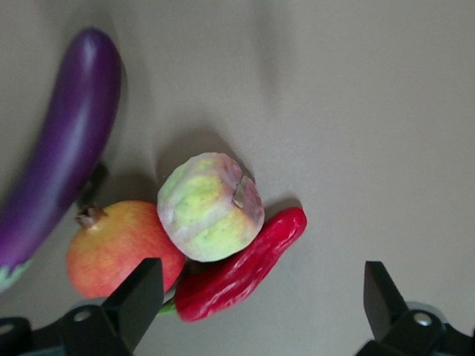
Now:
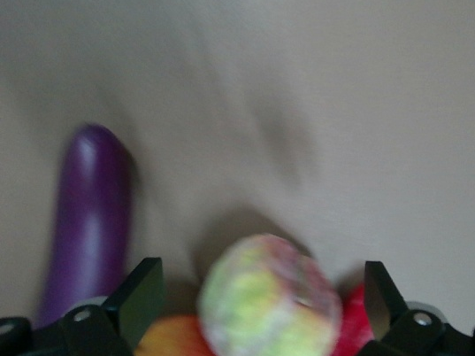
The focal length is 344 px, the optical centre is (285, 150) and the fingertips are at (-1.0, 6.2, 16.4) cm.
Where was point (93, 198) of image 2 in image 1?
[88, 90]
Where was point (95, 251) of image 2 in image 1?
[81, 132]
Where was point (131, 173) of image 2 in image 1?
[118, 78]
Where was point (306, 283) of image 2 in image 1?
[242, 193]
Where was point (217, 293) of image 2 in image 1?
[175, 186]
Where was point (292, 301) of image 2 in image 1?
[229, 201]
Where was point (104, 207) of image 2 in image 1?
[96, 100]
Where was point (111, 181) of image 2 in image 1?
[103, 82]
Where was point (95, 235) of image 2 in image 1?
[84, 120]
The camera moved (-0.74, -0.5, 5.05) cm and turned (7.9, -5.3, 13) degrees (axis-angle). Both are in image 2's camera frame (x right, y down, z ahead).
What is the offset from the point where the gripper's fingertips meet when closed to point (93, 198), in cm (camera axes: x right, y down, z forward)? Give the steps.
Same point in image 1: (88, 90)
Lens distortion: small
With the camera's turn undone = (88, 90) rotated by (-7.9, 5.3, -13) degrees = (126, 179)
Disparity in x = 126 - 93 = 33 px
Pixels from centre = 126 - 285 = -159 px
Depth = (focal length · move right - pixels from centre · move ahead) / disparity = (344 · (-0.74) - (-159) · 5.05) / 33 = (-254.56 - (-802.95)) / 33 = 548.39 / 33 = 16.6 cm
Right of the camera = (x - centre x) · depth / focal length = (93 - 285) · 16.6 / 344 = -9.3 cm
Down from the camera = (y - centre y) · depth / focal length = (198 - 150) · 16.6 / 344 = 2.3 cm
From the fingertips = (right, down, depth) - fingertips = (-9.3, 2.3, 16.6) - (-1.0, 6.2, 16.4) = (-8.3, -3.9, 0.2) cm
Is that point where the fingertips would close? no
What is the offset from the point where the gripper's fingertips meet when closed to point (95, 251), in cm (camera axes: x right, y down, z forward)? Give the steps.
Same point in image 1: (81, 132)
Lens distortion: small
With the camera's turn undone = (81, 132) rotated by (-7.9, 5.3, -13) degrees = (126, 220)
Disparity in x = 126 - 95 = 31 px
Pixels from centre = 126 - 285 = -159 px
Depth = (focal length · move right - pixels from centre · move ahead) / disparity = (344 · (-0.74) - (-159) · 5.05) / 31 = (-254.56 - (-802.95)) / 31 = 548.39 / 31 = 17.7 cm
Right of the camera ≈ -9.9 cm
Down from the camera ≈ 5.3 cm
From the fingertips = (right, down, depth) - fingertips = (-9.9, 5.3, 17.7) - (-1.0, 6.2, 16.4) = (-8.9, -0.9, 1.3) cm
Is that point where the fingertips would close? no
